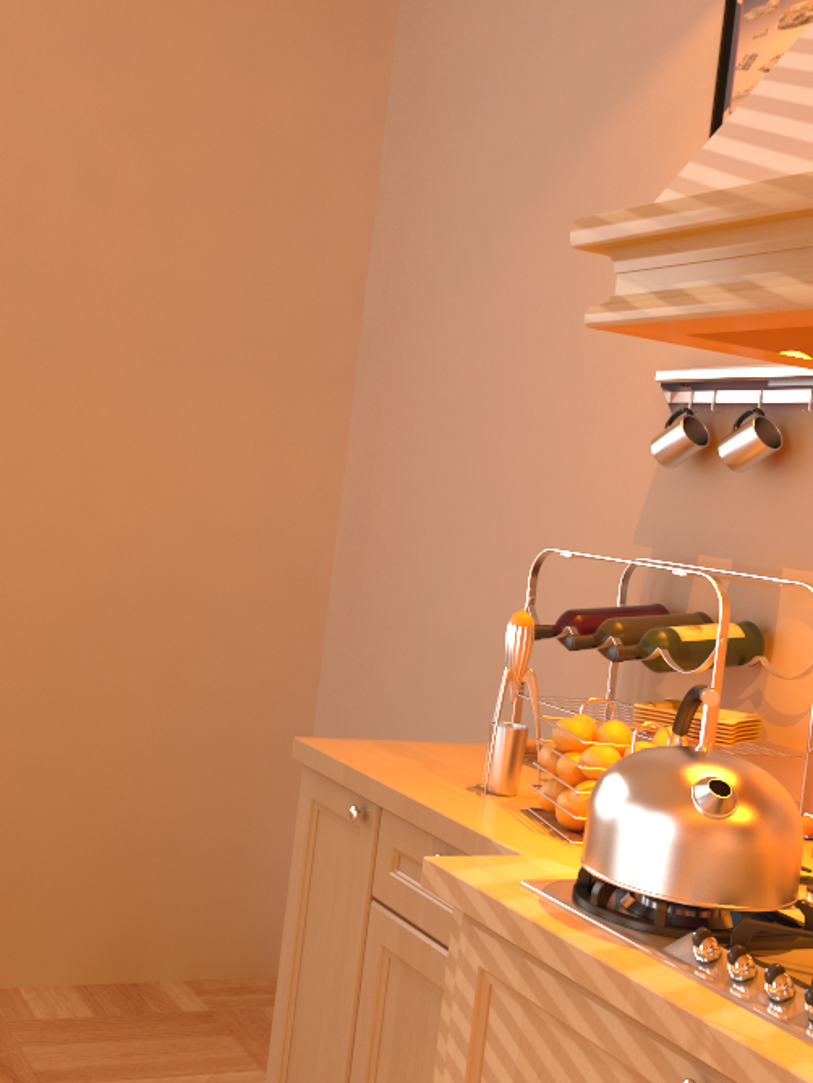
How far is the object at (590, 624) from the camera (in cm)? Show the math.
Opposite edges: (535, 624), (664, 615)
Physical span ≈ 22.6 cm
Span in the image = √((664 − 535)² + (624 − 615)²) = 129 px
Focal length ≈ 1440 px
Depth = focal length × physical span ÷ span in the image = 1440 × 22.6 ÷ 129 = 252.3 cm
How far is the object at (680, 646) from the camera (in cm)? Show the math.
Opposite edges: (612, 658), (765, 648)
Physical span ≈ 24.4 cm
Span in the image = √((765 − 612)² + (658 − 648)²) = 153 px
Depth = focal length × physical span ÷ span in the image = 1440 × 24.4 ÷ 153 = 229.6 cm
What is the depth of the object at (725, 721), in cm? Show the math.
Opposite edges: (633, 713), (762, 718)
Physical span ≈ 20.2 cm
Span in the image = √((762 − 633)² + (718 − 713)²) = 129 px
Depth = focal length × physical span ÷ span in the image = 1440 × 20.2 ÷ 129 = 225.5 cm
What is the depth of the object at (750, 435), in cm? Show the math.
Opposite edges: (725, 464), (772, 421)
Physical span ≈ 10.5 cm
Span in the image = √((772 − 725)² + (464 − 421)²) = 64 px
Depth = focal length × physical span ÷ span in the image = 1440 × 10.5 ÷ 64 = 236.2 cm
